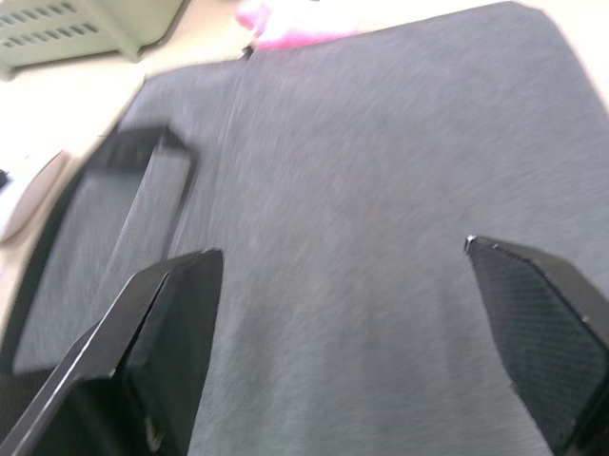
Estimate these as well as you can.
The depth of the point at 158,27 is 0.408 meters.
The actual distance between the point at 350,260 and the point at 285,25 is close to 0.217 meters.
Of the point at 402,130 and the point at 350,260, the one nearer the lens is the point at 350,260.
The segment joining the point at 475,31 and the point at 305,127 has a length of 0.126 meters.
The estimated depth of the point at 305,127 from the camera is 0.220 meters.
